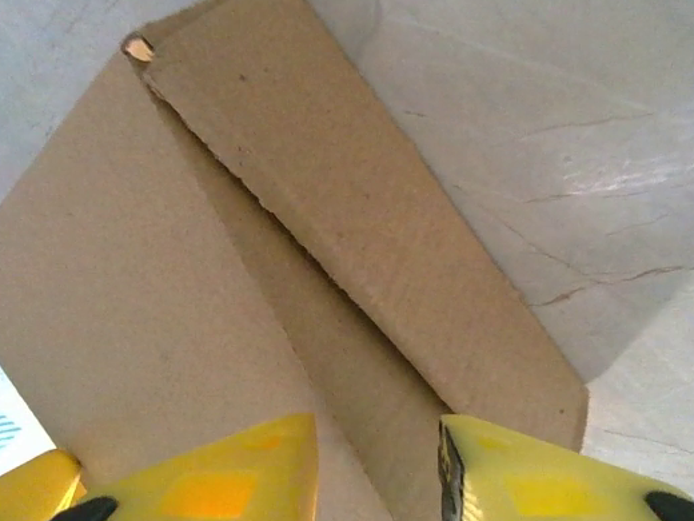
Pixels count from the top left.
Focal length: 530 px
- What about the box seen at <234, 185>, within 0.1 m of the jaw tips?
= yes
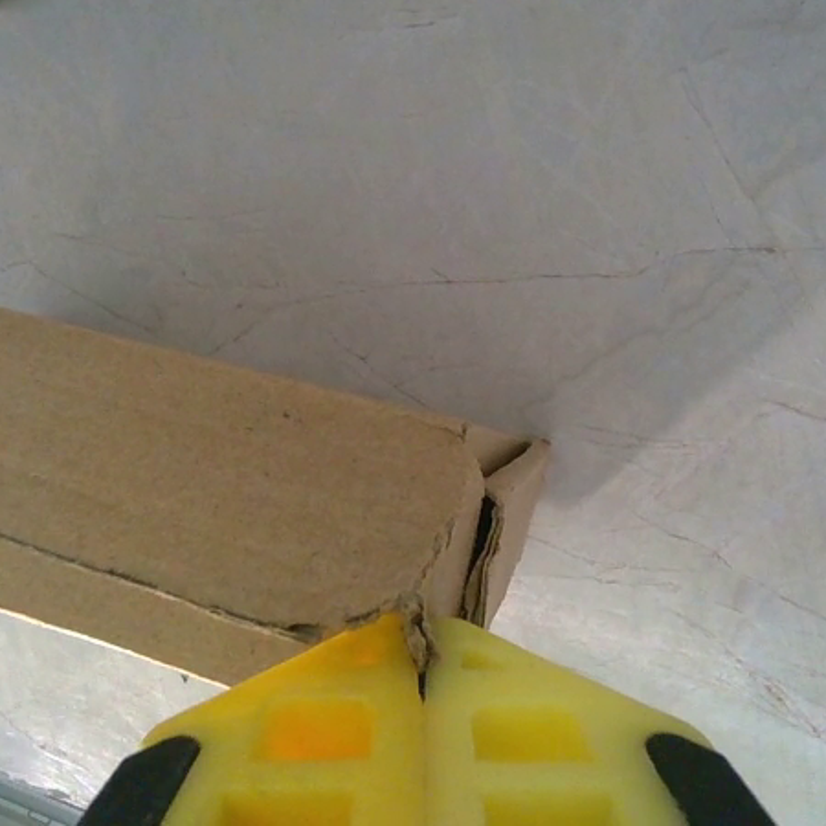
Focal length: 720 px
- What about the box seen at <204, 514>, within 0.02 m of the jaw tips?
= no
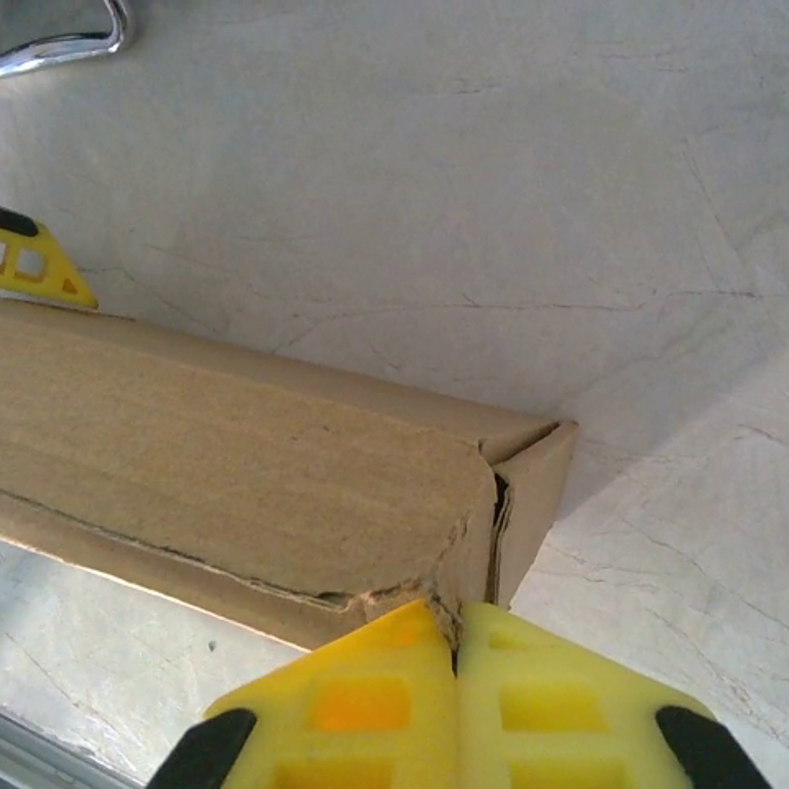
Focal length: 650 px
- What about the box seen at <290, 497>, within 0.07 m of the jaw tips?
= yes
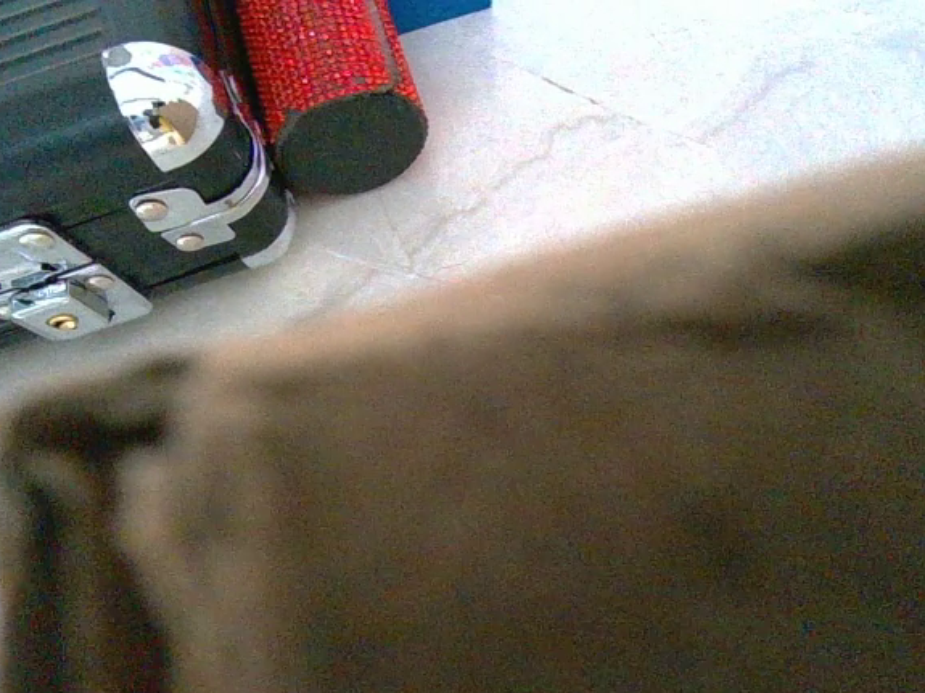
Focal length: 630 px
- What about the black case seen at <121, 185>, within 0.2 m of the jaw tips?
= yes
